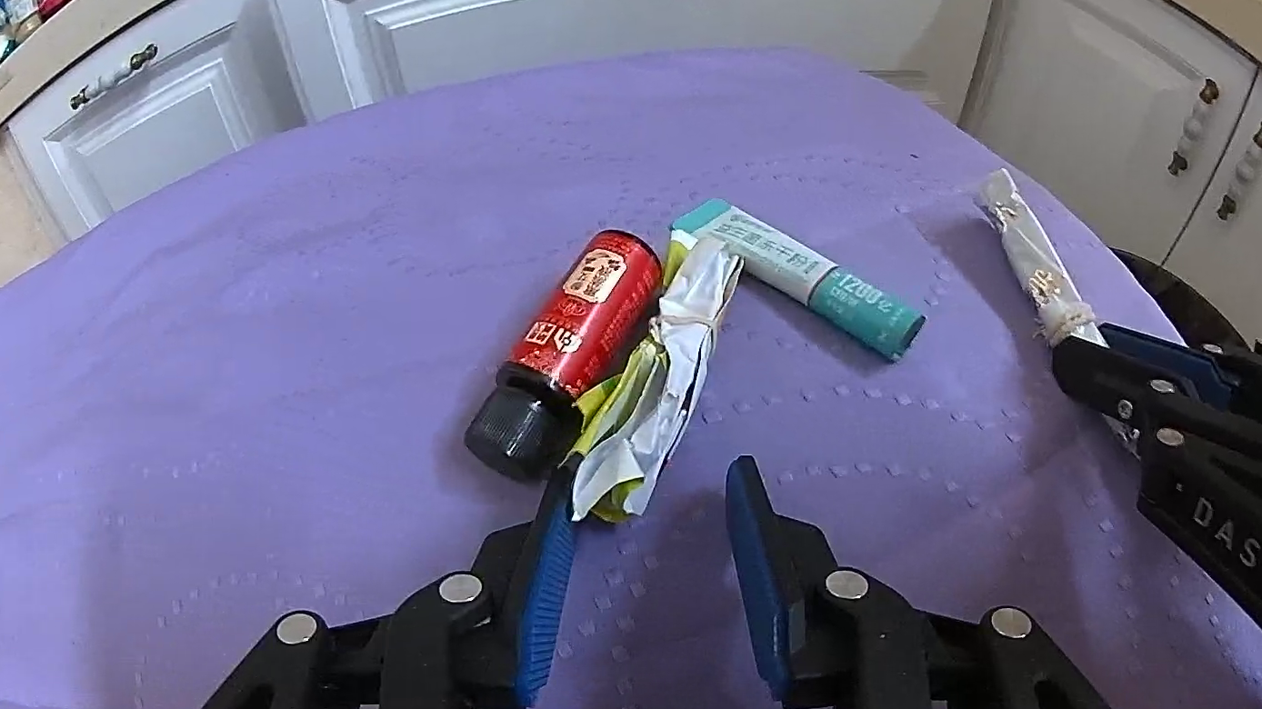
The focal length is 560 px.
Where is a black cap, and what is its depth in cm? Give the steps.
Pixel: (515, 432)
Edge pixels: (501, 473), (538, 399)
Size in the image = √((538 − 501)² + (473 − 399)²) = 83 px
True size ≈ 2.0 cm
Distance from the camera = focal length × true size / size in the image = 560 × 2.0 / 83 = 13.5 cm
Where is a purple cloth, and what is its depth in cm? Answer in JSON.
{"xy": [201, 428], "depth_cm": 13.6}
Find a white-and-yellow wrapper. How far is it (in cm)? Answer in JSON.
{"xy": [641, 412], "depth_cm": 11.6}
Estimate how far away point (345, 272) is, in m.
0.179
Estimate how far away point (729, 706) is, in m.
0.095
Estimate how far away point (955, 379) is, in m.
0.145
